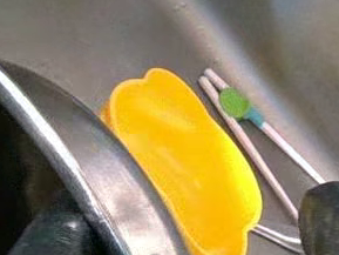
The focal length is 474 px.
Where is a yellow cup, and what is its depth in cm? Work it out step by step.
Pixel: (191, 166)
Edges: (137, 79), (245, 254)
Size in pixels = sqrt((245 - 137)^2 + (254 - 79)^2) = 206 px
Physical size: about 11.6 cm
Depth = focal length * physical size / size in pixels = 474 * 11.6 / 206 = 26.7 cm
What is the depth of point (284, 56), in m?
0.347
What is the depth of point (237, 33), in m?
0.358
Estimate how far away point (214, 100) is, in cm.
35.1
